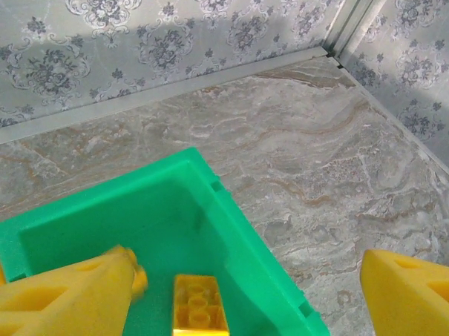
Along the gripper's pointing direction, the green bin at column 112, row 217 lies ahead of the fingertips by 3.3 inches.
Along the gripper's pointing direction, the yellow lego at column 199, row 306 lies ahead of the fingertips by 2.1 inches.
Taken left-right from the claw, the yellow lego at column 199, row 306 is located 1.1 inches to the left.
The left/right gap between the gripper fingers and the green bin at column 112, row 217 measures 3.4 inches to the left.
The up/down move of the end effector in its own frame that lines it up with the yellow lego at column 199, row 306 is 3.5 inches down.
